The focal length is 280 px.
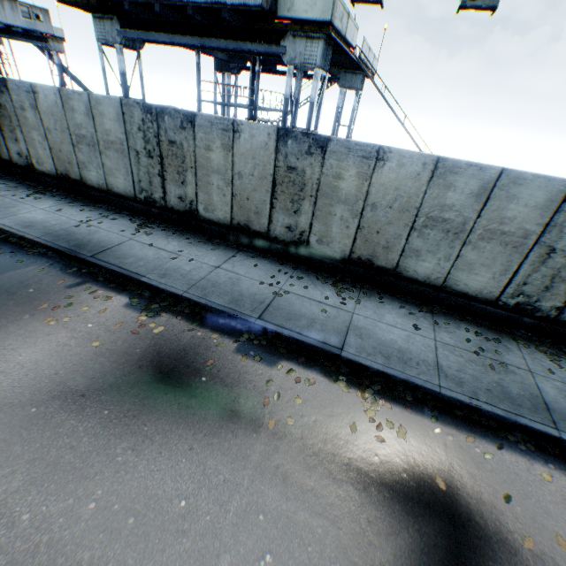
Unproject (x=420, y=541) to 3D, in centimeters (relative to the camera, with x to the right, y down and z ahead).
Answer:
(165, 310, 339)

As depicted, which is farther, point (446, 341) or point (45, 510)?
point (446, 341)

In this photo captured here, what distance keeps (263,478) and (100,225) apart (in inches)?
339

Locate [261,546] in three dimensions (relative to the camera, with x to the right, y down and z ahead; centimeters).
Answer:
(-24, 296, 317)

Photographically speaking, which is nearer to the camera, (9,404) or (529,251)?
(9,404)

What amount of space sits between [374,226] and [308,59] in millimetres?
7357

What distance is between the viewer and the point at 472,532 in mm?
3535

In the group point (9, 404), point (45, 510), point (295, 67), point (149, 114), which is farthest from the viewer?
point (295, 67)

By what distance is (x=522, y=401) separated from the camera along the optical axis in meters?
5.14

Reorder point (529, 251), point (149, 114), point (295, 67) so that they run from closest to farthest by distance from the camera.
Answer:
point (529, 251), point (149, 114), point (295, 67)

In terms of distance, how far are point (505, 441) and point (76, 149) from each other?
44.9 ft

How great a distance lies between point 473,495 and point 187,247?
320 inches

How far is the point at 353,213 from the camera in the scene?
7.14 m

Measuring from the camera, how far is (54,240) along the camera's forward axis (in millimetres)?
7715

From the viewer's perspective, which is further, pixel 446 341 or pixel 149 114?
pixel 149 114

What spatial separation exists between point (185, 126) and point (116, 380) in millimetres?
6632

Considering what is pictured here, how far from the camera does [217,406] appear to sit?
4.51 m

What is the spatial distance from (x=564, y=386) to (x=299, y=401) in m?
5.36

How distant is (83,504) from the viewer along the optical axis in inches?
129

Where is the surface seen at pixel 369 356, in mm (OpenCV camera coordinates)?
(1700, 1456, 5578)

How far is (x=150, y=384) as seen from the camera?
4.68 metres

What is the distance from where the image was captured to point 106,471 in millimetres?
3576

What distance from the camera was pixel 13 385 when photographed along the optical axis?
4367 millimetres
